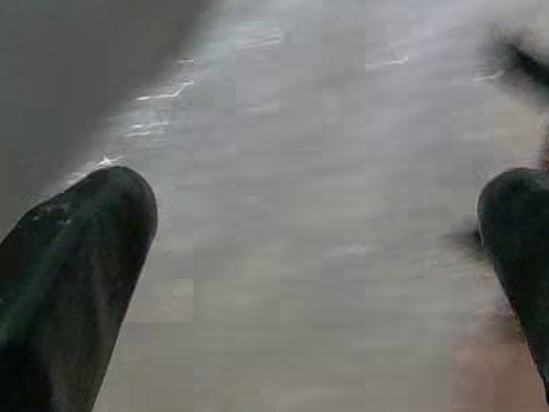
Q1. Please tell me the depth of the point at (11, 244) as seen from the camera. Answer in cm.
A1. About 7.2 cm.

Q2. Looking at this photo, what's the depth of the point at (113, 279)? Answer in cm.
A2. About 8.8 cm.

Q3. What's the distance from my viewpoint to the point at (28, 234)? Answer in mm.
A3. About 73 mm.

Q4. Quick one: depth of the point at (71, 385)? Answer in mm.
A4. About 73 mm.

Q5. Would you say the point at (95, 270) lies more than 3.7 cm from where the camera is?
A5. Yep.

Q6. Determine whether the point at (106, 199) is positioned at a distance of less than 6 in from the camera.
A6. Yep.

